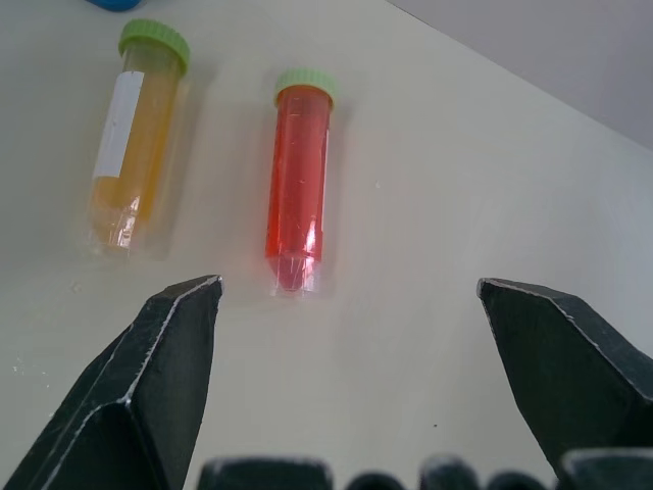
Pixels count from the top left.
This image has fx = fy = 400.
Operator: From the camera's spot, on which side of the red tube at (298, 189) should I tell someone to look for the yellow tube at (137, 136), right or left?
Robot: left
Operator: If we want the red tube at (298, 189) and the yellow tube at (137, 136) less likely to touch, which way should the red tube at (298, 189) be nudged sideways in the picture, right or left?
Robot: right
